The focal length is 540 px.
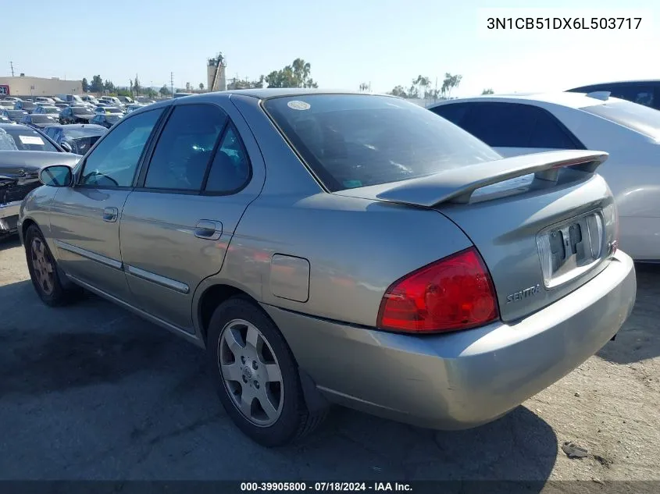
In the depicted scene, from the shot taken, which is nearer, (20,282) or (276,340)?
(276,340)

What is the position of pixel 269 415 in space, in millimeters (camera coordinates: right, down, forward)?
(-291, 805, 2555)

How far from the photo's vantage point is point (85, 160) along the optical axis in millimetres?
3975

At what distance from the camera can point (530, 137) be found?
500 cm

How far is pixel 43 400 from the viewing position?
10.2 ft

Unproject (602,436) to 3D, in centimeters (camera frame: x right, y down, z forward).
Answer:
(134, 93, 263)

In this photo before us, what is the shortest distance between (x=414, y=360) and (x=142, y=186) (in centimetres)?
213

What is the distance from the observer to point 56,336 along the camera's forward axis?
4.01m

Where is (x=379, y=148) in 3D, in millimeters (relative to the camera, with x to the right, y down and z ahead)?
(247, -493, 2684)

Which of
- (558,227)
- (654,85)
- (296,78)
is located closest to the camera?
(558,227)

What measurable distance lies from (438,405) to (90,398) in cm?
218

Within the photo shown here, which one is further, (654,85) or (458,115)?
(654,85)

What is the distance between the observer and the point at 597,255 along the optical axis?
8.18ft

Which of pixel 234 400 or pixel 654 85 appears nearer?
pixel 234 400

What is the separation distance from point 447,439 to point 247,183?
62.6 inches

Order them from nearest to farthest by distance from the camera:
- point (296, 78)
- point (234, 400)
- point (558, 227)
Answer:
point (558, 227)
point (234, 400)
point (296, 78)

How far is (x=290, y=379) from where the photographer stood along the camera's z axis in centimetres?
233

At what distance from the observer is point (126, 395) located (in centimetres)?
315

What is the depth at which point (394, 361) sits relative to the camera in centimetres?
192

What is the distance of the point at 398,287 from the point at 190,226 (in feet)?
4.24

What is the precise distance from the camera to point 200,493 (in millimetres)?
2328

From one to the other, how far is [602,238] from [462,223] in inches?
40.7

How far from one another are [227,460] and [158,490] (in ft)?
1.09
